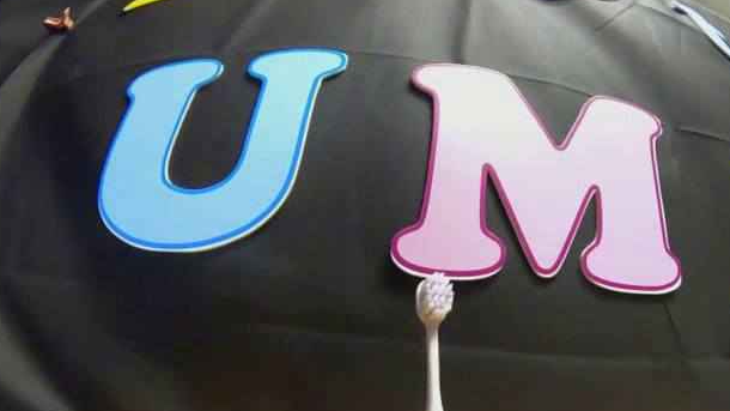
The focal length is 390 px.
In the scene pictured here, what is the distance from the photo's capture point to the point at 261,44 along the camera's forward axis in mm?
498

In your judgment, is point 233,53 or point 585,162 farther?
point 233,53

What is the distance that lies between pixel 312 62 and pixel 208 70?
151 millimetres

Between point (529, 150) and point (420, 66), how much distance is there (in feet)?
0.605

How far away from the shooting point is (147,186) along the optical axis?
16.62 inches

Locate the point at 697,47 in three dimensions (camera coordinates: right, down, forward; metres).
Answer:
(0.616, -0.436, 0.501)

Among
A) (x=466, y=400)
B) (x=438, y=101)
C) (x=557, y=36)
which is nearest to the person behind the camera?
(x=466, y=400)

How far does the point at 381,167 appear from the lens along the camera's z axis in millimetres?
412

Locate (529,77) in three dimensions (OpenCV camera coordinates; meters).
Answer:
(0.203, -0.206, 0.455)

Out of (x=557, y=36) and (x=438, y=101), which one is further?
(x=557, y=36)

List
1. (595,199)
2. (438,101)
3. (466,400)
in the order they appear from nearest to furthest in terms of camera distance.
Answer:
(466,400), (595,199), (438,101)

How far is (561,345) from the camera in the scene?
33.2cm

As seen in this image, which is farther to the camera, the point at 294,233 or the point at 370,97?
the point at 370,97

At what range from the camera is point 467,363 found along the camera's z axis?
1.110 feet

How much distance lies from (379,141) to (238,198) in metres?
0.167

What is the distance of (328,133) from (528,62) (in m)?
0.290

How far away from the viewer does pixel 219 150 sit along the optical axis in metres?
0.433

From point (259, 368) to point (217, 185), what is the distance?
230mm

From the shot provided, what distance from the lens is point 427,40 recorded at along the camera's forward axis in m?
0.484

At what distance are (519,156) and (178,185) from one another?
0.390m

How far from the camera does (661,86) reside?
0.453 m

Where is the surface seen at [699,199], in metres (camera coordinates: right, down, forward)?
(0.438, -0.043, 0.375)

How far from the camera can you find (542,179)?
39.1cm
